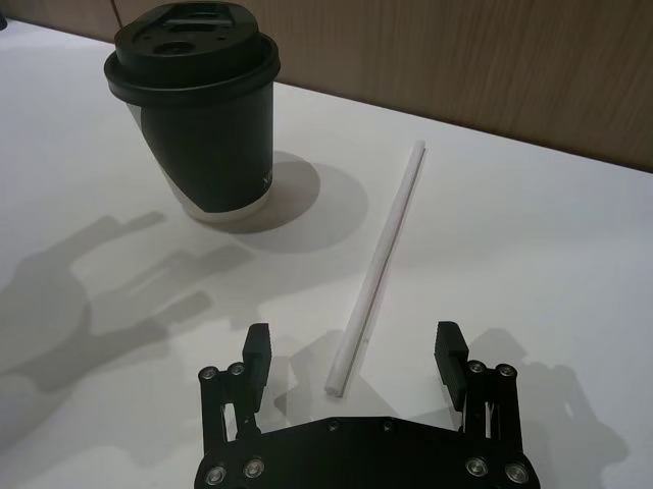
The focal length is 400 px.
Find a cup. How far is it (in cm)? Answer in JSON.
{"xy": [203, 121], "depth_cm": 19.7}
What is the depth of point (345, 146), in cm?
32.5
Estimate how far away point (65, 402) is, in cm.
17.9
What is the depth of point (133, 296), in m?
0.221
